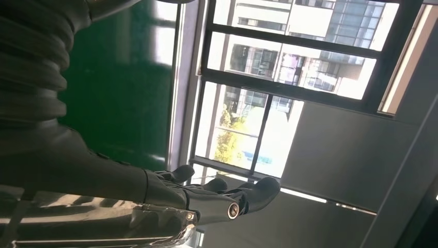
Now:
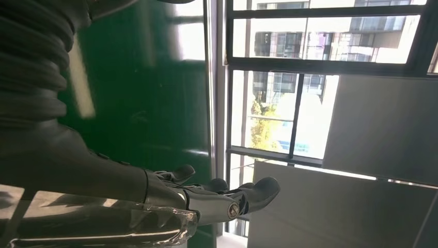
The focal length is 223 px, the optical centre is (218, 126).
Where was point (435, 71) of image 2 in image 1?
[383, 109]
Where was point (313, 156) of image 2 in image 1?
[272, 174]
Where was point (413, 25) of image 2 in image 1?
[371, 66]
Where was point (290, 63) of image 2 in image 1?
[261, 83]
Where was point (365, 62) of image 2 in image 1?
[328, 92]
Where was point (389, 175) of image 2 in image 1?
[339, 198]
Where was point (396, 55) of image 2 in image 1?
[354, 90]
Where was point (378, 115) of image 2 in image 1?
[334, 143]
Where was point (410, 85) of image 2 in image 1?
[363, 119]
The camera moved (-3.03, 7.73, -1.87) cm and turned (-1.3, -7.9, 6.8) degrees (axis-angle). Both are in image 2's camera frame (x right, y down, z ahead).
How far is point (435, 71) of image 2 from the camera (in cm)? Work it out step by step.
Match in image 1: (383, 109)
Lens distortion: small
With the camera's turn undone = (383, 109) rotated by (1.3, 7.9, -6.8) degrees = (433, 78)
Shift in y = 78 - 71 = 7 px, too small to triangulate
Depth ≈ 233.3 cm
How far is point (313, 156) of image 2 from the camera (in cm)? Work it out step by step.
Match in image 1: (272, 174)
Lens distortion: small
With the camera's turn undone = (272, 174) rotated by (1.3, 7.9, -6.8) degrees = (311, 162)
Shift in y = 162 - 156 = 6 px, too small to triangulate
Depth ≈ 310.2 cm
